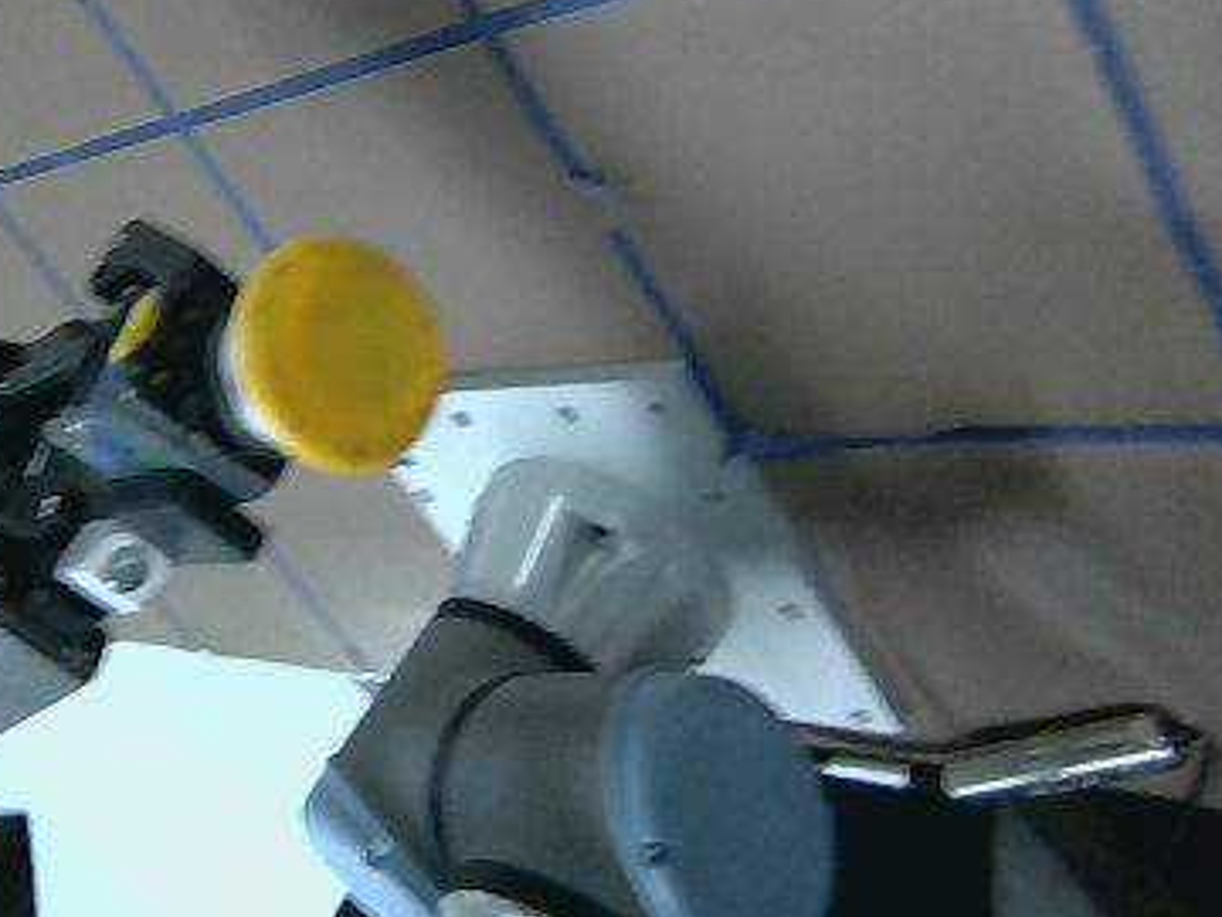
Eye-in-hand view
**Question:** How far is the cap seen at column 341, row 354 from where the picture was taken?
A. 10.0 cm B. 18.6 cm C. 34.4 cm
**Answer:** C. 34.4 cm

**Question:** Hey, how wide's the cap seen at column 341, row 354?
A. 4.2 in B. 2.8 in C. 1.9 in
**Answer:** C. 1.9 in

